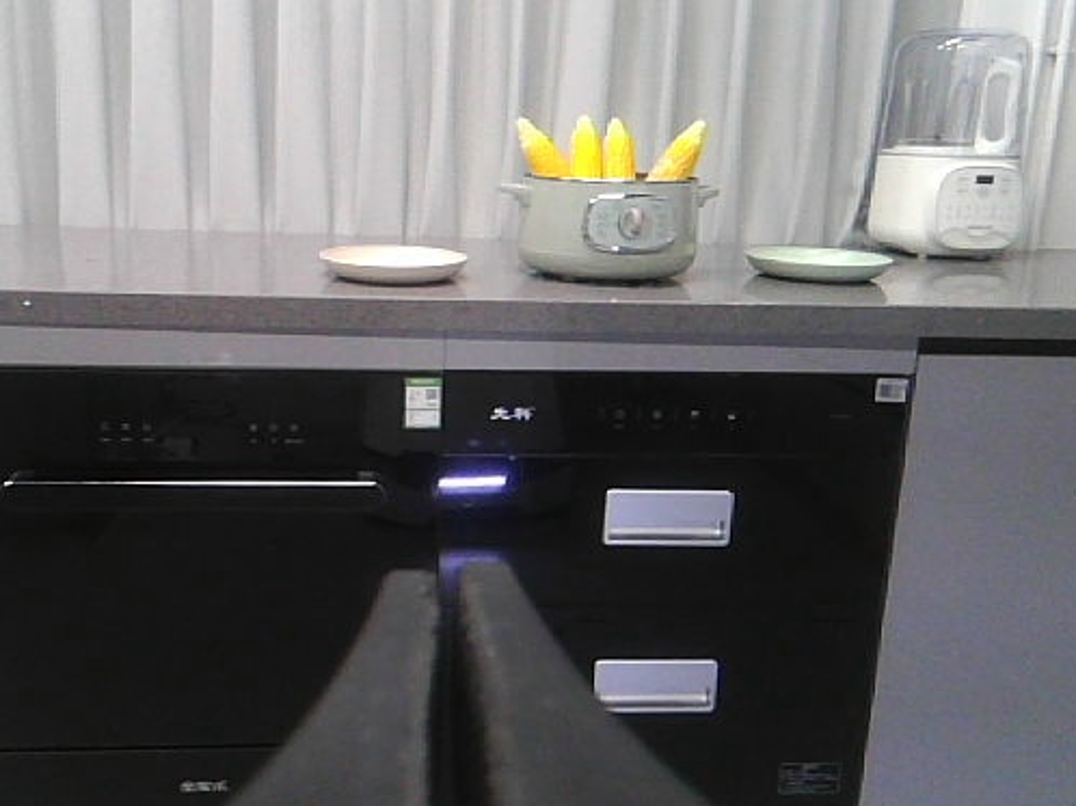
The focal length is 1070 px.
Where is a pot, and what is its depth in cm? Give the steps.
Location: (584, 225)
Edge pixels: (522, 226), (697, 231)
Apparent size = √((697 − 522)² + (231 − 226)²) = 175 px
True size ≈ 22.8 cm
Depth = focal length × true size ÷ apparent size = 1070 × 22.8 ÷ 175 = 139.4 cm
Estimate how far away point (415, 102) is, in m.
1.833
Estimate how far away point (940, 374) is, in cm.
133.0
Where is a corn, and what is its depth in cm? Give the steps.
Location: (545, 160)
Edge pixels: (516, 126), (558, 175)
Apparent size = √((558 − 516)² + (175 − 126)²) = 65 px
True size ≈ 8.7 cm
Depth = focal length × true size ÷ apparent size = 1070 × 8.7 ÷ 65 = 143.2 cm
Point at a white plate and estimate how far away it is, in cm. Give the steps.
Location: (407, 264)
Edge pixels: (327, 263), (463, 263)
Apparent size = 463 − 327 = 136 px
True size ≈ 17.2 cm
Depth = focal length × true size ÷ apparent size = 1070 × 17.2 ÷ 136 = 135.3 cm
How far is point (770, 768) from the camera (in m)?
1.461
